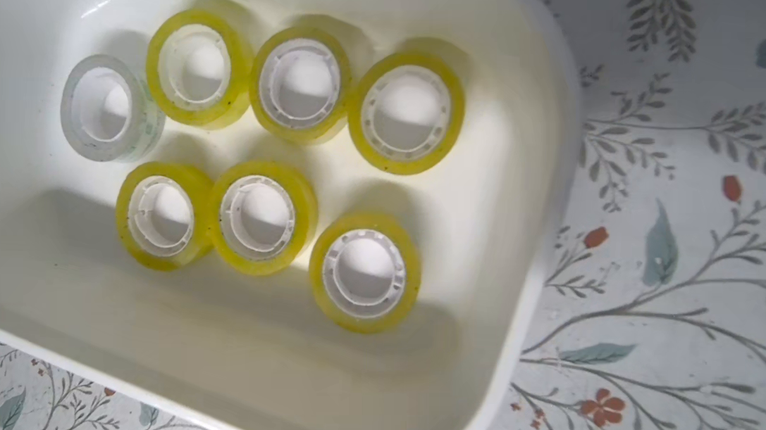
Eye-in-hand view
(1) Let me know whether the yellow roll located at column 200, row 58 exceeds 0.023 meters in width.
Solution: yes
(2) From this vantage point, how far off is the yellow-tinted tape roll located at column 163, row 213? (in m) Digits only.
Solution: 0.242
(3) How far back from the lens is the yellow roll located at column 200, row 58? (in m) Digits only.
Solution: 0.230
